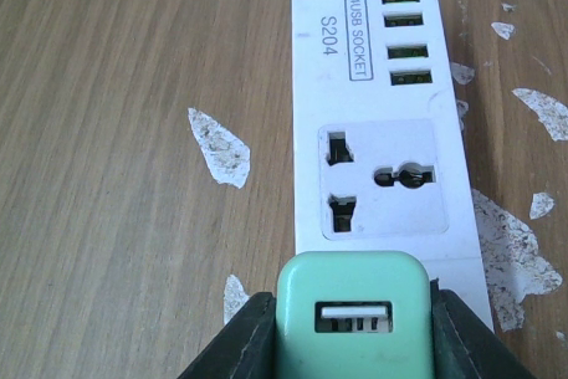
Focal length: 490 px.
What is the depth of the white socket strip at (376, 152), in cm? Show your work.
Physical span ≈ 4.8 cm
Edges: (295, 166), (462, 139)
Apparent span = √((462 − 295)² + (166 − 139)²) = 169 px
Depth = focal length × physical span ÷ apparent span = 490 × 4.8 ÷ 169 = 13.9 cm
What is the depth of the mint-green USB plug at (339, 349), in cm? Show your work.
Physical span ≈ 2.5 cm
Edges: (276, 349), (431, 349)
Apparent span = 431 − 276 = 155 px
Depth = focal length × physical span ÷ apparent span = 490 × 2.5 ÷ 155 = 7.9 cm
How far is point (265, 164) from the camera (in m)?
0.170
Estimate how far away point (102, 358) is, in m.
0.145
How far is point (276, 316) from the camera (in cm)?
7.9
